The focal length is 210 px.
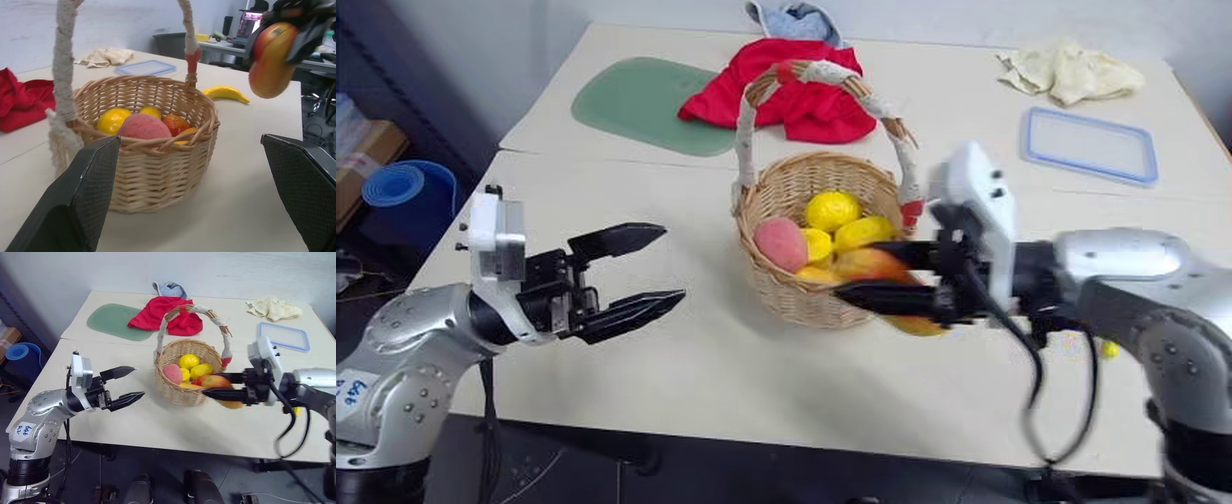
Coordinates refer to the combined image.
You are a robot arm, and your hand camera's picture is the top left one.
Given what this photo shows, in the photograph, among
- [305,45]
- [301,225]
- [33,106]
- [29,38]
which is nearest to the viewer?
[301,225]

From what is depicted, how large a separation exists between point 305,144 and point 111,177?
0.256 ft

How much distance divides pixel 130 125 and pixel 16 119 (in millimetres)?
326

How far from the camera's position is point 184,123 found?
1.112ft

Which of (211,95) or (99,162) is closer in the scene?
(99,162)

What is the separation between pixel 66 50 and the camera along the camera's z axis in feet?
0.599

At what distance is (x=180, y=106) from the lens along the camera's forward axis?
357mm

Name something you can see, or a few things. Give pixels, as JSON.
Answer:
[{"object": "dark grey bin", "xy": [171, 45]}, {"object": "lit computer monitor", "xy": [251, 24]}]

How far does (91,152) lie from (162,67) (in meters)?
0.789

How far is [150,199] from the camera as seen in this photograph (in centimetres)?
23.7

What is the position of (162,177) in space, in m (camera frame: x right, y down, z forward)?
(-0.003, 0.055, 0.225)

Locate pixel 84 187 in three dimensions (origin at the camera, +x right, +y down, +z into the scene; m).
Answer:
(-0.025, 0.019, 0.063)

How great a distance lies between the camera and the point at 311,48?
22.6 cm

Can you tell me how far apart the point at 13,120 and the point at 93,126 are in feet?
0.682

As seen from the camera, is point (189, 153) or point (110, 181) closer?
point (110, 181)

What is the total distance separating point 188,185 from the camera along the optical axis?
0.253 m

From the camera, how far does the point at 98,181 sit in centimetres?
7.4

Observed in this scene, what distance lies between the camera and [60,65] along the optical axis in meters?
0.185
